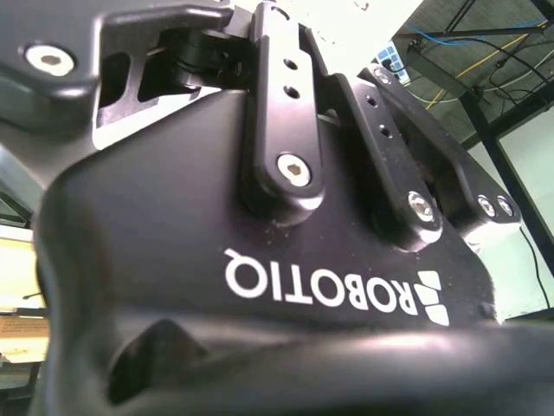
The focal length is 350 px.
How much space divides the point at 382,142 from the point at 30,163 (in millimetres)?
87

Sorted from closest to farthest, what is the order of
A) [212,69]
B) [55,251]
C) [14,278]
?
1. [55,251]
2. [212,69]
3. [14,278]

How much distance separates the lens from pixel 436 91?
127.6cm

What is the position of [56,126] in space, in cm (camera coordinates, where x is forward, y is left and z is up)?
(7.3, 4.7, 1.7)

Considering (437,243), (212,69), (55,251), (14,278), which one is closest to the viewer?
(55,251)

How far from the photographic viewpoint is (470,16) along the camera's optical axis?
3.339 feet

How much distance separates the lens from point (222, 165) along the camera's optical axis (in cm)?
7.8

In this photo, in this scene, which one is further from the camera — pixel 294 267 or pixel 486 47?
pixel 486 47

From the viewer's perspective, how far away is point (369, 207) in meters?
0.090

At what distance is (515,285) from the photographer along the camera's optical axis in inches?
54.26

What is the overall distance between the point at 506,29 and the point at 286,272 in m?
1.162

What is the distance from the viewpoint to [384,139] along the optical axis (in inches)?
3.96

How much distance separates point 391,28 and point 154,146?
30.0 cm

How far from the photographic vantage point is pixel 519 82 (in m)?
1.253

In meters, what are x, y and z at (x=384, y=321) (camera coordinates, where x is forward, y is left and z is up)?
(0.071, -0.023, -0.024)

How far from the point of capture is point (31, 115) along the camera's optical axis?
0.227ft

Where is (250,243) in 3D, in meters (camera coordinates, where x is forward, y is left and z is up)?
(0.069, 0.005, -0.007)

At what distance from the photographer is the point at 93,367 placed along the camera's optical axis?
5.1 cm

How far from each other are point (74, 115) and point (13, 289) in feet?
4.285

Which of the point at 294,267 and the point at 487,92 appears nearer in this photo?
the point at 294,267

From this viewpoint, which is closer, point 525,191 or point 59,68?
point 59,68

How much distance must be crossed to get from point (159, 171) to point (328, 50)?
3.52 inches
